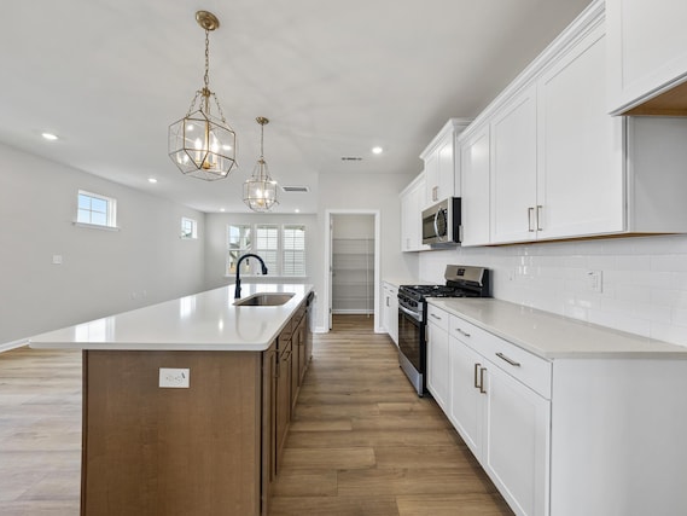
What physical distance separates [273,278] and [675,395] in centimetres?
879

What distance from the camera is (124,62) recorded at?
7.24 ft

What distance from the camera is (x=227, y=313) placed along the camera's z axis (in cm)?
183

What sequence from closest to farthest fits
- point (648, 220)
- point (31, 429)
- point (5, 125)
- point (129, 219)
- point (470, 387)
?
point (648, 220) < point (470, 387) < point (31, 429) < point (5, 125) < point (129, 219)

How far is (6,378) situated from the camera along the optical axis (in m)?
2.99

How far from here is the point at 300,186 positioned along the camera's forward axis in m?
6.02

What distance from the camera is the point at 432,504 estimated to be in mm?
1566

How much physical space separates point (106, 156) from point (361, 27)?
427 centimetres

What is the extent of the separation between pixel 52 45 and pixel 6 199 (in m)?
2.98

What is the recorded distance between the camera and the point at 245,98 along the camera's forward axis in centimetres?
269

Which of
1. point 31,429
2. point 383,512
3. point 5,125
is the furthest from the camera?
point 5,125

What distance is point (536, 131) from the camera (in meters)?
1.69

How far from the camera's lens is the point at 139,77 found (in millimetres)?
2405

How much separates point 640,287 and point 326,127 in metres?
2.90

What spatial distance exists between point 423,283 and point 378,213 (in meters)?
1.48

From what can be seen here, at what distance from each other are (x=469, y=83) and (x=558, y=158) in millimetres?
1334

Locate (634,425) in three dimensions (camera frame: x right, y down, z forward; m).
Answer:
(1.09, 0.63, 1.14)

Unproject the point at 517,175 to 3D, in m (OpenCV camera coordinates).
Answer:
(1.08, -0.51, 1.88)

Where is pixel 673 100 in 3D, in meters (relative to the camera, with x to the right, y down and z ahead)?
(1.13, -0.54, 1.05)

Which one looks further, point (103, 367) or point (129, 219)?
point (129, 219)

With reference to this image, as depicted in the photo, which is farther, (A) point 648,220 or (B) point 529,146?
(B) point 529,146

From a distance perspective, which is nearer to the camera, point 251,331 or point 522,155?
point 251,331

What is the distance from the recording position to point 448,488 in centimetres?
167
